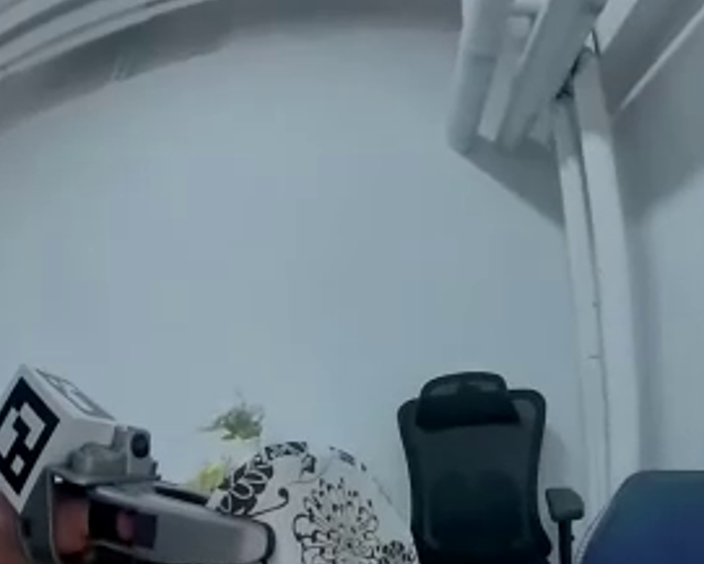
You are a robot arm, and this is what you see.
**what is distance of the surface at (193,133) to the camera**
Approximately 1.86 m.

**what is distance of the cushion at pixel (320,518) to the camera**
Approximately 0.21 m.

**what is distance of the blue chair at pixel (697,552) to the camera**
Approximately 0.42 m.

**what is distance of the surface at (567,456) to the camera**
Approximately 1.29 m.

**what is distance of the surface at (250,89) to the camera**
Approximately 1.86 m.

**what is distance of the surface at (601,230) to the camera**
Approximately 0.95 m.

